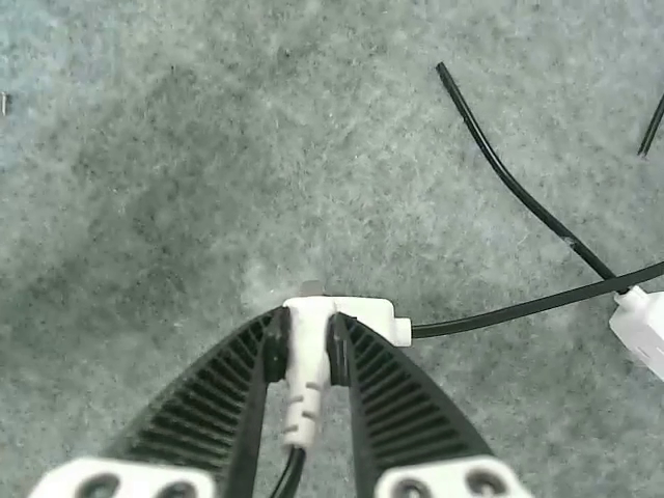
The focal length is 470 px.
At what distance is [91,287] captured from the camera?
20.4 cm

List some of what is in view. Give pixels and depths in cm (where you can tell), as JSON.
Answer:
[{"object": "black cord", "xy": [519, 187]}, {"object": "white outlet socket", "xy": [312, 354], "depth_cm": 13.0}, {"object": "white plug", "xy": [643, 327], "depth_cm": 19.5}]

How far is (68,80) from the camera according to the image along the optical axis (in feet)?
0.70

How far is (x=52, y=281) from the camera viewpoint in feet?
0.67

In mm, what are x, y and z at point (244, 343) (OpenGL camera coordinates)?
(-25, -23, -117)

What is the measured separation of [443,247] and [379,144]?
5.7 cm

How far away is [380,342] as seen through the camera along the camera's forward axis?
0.387 feet

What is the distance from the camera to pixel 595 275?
8.57 inches

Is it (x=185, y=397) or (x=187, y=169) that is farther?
(x=187, y=169)

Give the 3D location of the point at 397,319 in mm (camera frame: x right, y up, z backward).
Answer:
(23, -29, -196)

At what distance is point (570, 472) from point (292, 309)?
15.5 centimetres

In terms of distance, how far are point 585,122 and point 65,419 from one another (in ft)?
0.89

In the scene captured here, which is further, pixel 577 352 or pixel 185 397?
pixel 577 352

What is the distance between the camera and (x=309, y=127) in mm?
219

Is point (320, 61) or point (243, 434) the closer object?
point (243, 434)

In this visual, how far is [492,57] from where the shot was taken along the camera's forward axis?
9.02 inches

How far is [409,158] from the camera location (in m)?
0.22

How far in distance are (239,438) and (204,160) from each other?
154mm
